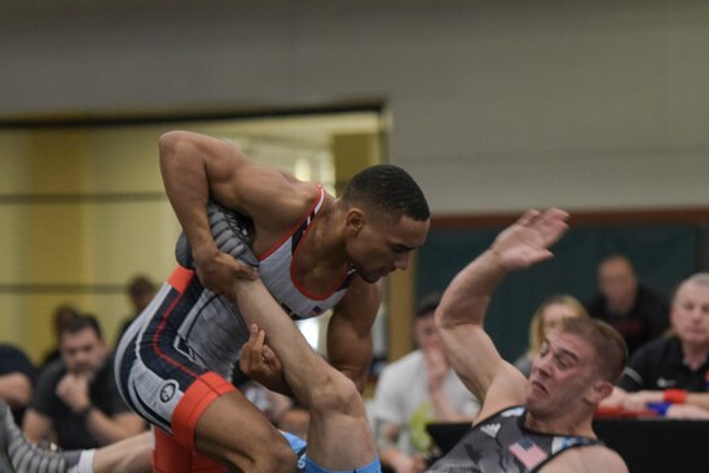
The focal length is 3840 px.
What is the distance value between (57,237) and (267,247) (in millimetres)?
19965

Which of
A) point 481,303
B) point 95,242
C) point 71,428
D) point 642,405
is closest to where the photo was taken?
point 481,303

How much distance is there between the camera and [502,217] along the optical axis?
2549 cm

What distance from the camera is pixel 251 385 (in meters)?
17.5

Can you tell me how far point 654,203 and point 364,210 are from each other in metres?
16.2

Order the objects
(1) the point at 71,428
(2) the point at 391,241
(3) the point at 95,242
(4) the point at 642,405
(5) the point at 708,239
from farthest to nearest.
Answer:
(3) the point at 95,242 > (5) the point at 708,239 > (1) the point at 71,428 > (4) the point at 642,405 > (2) the point at 391,241

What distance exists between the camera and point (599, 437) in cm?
1345

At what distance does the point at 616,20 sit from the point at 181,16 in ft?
11.7

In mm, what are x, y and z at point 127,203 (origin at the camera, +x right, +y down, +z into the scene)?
(-1728, -251, 29256)

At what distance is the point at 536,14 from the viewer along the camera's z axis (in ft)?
83.7

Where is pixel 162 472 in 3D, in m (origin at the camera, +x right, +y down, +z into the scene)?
(-0.47, 0.58, 9.46)

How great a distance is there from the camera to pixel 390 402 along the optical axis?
57.2ft

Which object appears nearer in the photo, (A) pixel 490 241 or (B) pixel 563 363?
(B) pixel 563 363

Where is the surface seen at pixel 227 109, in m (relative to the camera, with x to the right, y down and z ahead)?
(-0.90, -0.90, 27.20)

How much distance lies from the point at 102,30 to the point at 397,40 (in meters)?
2.49

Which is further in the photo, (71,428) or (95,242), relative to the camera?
(95,242)

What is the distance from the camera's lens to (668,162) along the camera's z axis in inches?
980

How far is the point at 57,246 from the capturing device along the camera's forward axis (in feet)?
95.1

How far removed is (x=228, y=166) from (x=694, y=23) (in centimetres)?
1588

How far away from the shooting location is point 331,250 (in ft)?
29.7

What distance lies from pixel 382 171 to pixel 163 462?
106 centimetres

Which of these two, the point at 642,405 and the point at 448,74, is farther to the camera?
the point at 448,74

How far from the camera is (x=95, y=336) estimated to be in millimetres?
17151
